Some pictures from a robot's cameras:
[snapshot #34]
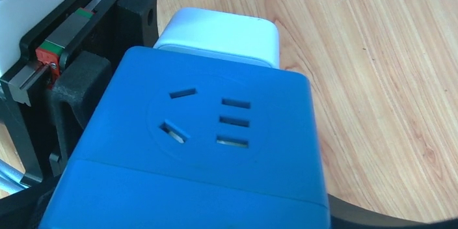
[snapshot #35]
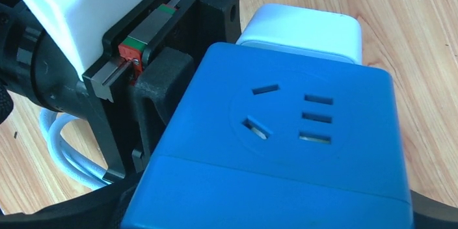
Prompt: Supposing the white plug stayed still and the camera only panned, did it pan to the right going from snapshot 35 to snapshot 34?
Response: yes

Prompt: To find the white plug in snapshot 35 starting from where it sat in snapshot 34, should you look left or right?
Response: right

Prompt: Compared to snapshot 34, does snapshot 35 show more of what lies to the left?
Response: yes

